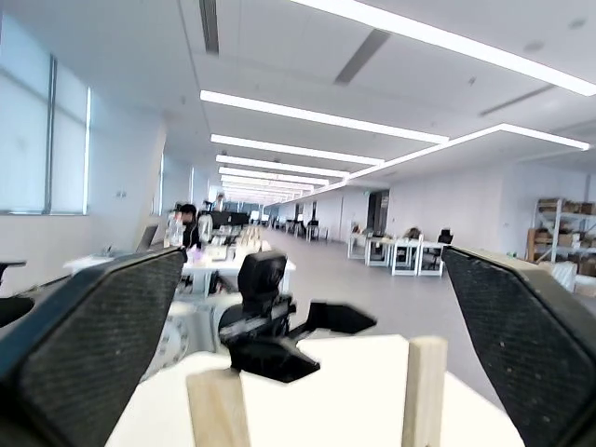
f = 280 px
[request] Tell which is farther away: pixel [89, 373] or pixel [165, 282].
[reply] Pixel [165, 282]
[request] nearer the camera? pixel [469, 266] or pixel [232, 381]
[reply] Pixel [469, 266]
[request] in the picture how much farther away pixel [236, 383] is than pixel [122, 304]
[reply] 0.178m
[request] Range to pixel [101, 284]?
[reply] 0.061m
